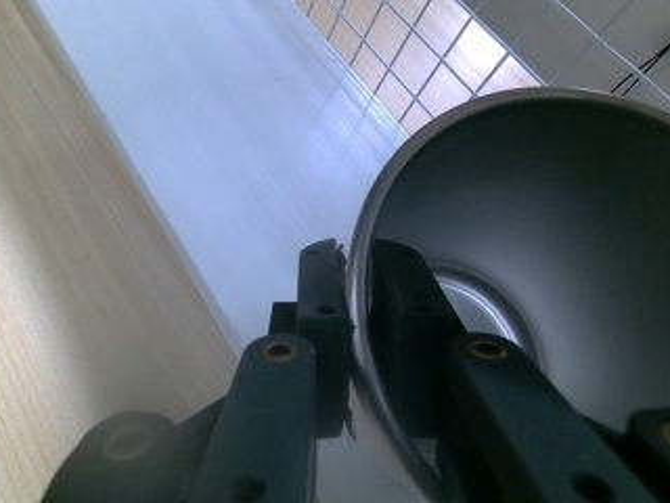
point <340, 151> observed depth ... 23.8 cm.
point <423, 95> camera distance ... 31.6 cm.
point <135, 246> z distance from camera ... 18.1 cm.
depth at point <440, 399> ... 7.9 cm.
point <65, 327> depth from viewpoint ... 15.5 cm.
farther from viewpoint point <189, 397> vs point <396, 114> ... Point <396, 114>.
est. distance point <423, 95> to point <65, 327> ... 26.1 cm.
